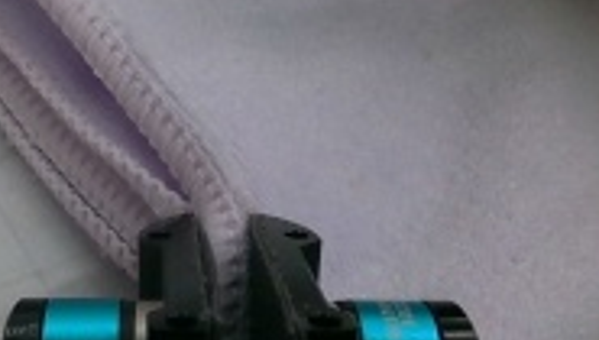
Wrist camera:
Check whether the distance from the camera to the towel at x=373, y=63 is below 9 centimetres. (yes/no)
no
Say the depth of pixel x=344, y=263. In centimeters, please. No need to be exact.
around 12 centimetres
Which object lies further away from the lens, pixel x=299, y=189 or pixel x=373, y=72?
pixel x=373, y=72
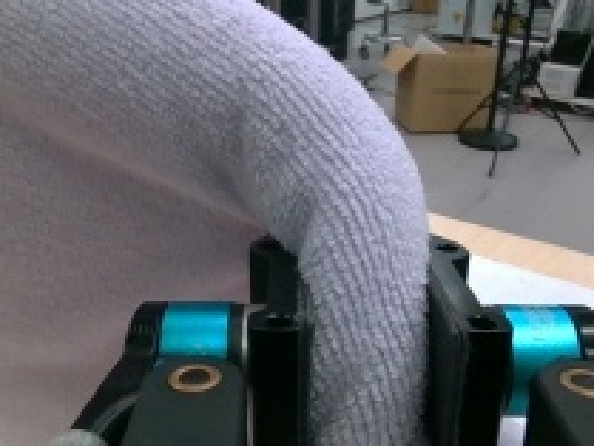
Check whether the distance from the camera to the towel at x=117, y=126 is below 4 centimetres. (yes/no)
no
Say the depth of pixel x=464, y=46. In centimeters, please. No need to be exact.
around 302 centimetres
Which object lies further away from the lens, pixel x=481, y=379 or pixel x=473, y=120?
pixel x=473, y=120
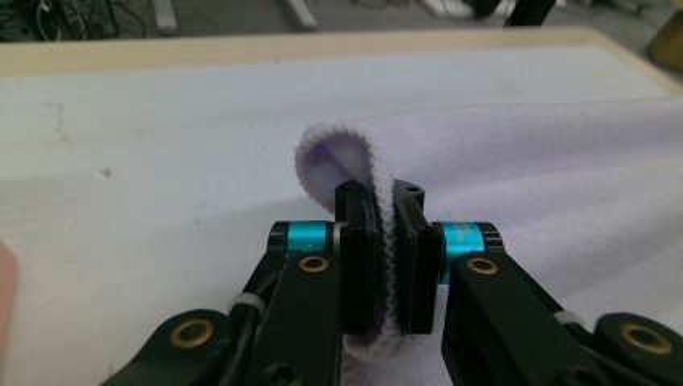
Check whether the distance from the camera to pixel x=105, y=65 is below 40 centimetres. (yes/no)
yes
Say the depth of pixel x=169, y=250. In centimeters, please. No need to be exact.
around 16 centimetres
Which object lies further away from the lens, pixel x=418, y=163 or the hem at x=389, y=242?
pixel x=418, y=163
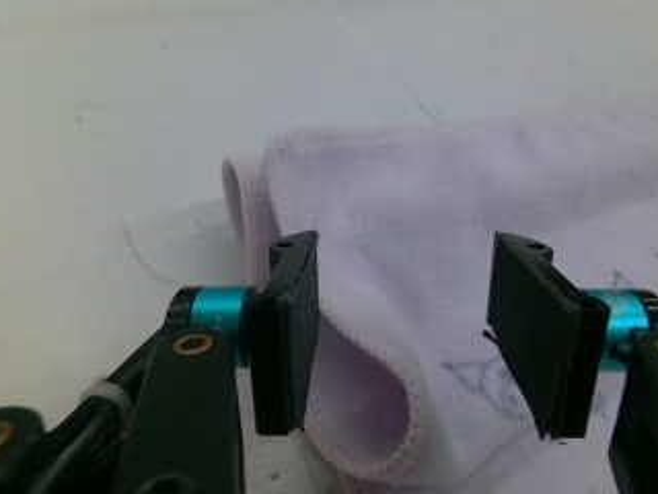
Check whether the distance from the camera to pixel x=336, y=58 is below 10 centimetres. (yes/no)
no
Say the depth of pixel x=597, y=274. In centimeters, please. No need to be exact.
around 16 centimetres
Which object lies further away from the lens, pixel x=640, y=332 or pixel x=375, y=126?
pixel x=375, y=126
